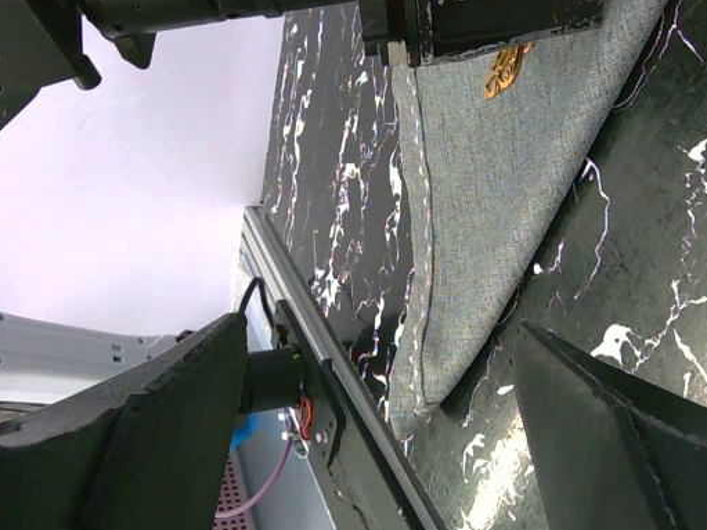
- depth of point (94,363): 42.5 cm
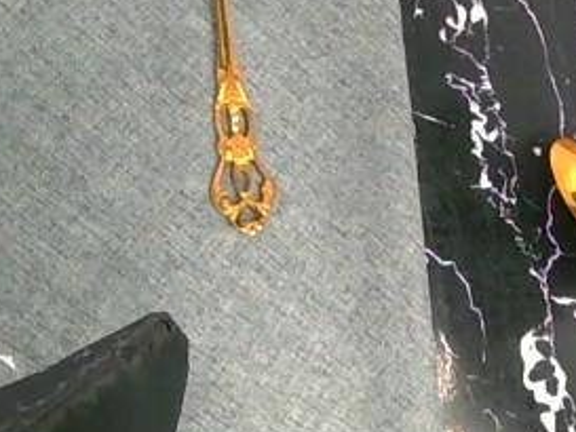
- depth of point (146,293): 32.1 cm
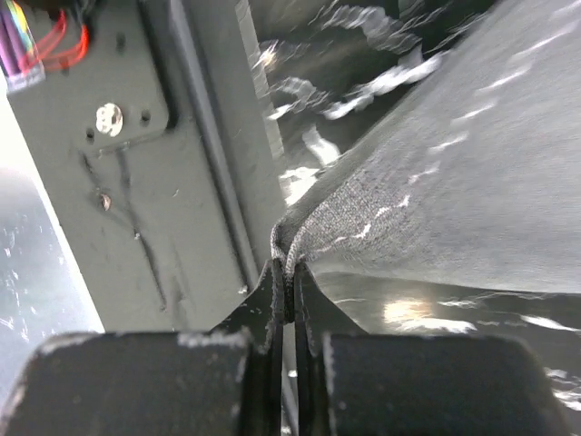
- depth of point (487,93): 16.4 cm
